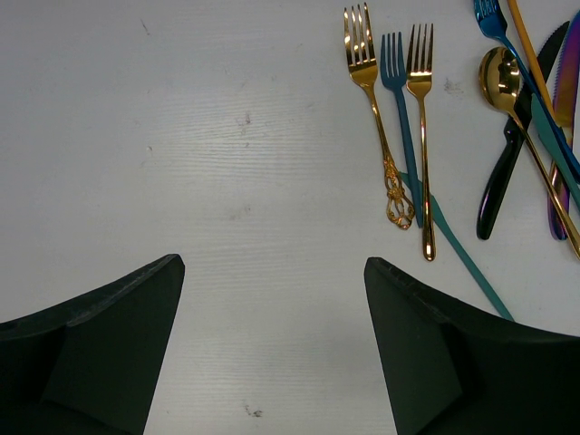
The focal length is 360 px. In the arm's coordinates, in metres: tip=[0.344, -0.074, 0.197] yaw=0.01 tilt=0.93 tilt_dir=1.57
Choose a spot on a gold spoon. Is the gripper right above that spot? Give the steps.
Gold spoon: pixel (498, 68)
Where the gripper would land: (278, 250)
Gap right in the picture ≈ 0.192 m
Gap up in the picture ≈ 0.160 m
Picture right, in the arm's axes = (cos(yaw), sin(yaw)) = (cos(0.01), sin(0.01)) = (1.000, 0.010)
Picture up, in the arm's axes = (-sin(yaw), cos(yaw)) = (-0.010, 1.000)
Move = gap right × picture right + gap up × picture up = 0.192 × (1.000, 0.010) + 0.160 × (-0.010, 1.000) = (0.190, 0.162) m
Goal = tip + move = (0.344, -0.074) + (0.190, 0.162) = (0.534, 0.088) m
Length of the move = √(0.190² + 0.162²) = 0.250 m
Lined up (within 0.02 m)? 0.250 ≥ 0.02, so no
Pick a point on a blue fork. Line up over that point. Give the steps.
Blue fork: pixel (393, 77)
Where the gripper would land: (278, 250)
Gap right in the picture ≈ 0.106 m
Gap up in the picture ≈ 0.160 m
Picture right, in the arm's axes = (cos(yaw), sin(yaw)) = (cos(0.01), sin(0.01)) = (1.000, 0.010)
Picture up, in the arm's axes = (-sin(yaw), cos(yaw)) = (-0.010, 1.000)
Move = gap right × picture right + gap up × picture up = 0.106 × (1.000, 0.010) + 0.160 × (-0.010, 1.000) = (0.104, 0.161) m
Goal = tip + move = (0.344, -0.074) + (0.104, 0.161) = (0.448, 0.087) m
Length of the move = √(0.104² + 0.161²) = 0.192 m
Lined up to begin with (within 0.02 m)? 0.192 ≥ 0.02, so no
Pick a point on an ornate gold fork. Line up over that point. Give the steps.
Ornate gold fork: pixel (363, 70)
Where the gripper would land: (278, 250)
Gap right in the picture ≈ 0.079 m
Gap up in the picture ≈ 0.167 m
Picture right, in the arm's axes = (cos(yaw), sin(yaw)) = (cos(0.01), sin(0.01)) = (1.000, 0.010)
Picture up, in the arm's axes = (-sin(yaw), cos(yaw)) = (-0.010, 1.000)
Move = gap right × picture right + gap up × picture up = 0.079 × (1.000, 0.010) + 0.167 × (-0.010, 1.000) = (0.077, 0.168) m
Goal = tip + move = (0.344, -0.074) + (0.077, 0.168) = (0.421, 0.094) m
Length of the move = √(0.077² + 0.168²) = 0.185 m
Lined up to begin with (within 0.02 m)? 0.185 ≥ 0.02, so no
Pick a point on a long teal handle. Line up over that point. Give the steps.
Long teal handle: pixel (490, 294)
Where the gripper would land: (278, 250)
Gap right in the picture ≈ 0.196 m
Gap up in the picture ≈ -0.040 m
Picture right, in the arm's axes = (cos(yaw), sin(yaw)) = (cos(0.01), sin(0.01)) = (1.000, 0.010)
Picture up, in the arm's axes = (-sin(yaw), cos(yaw)) = (-0.010, 1.000)
Move = gap right × picture right + gap up × picture up = 0.196 × (1.000, 0.010) + (-0.040) × (-0.010, 1.000) = (0.196, -0.038) m
Goal = tip + move = (0.344, -0.074) + (0.196, -0.038) = (0.540, -0.112) m
Length of the move = √(0.196² + (-0.038)²) = 0.200 m
Lined up to begin with (within 0.02 m)? 0.200 ≥ 0.02, so no
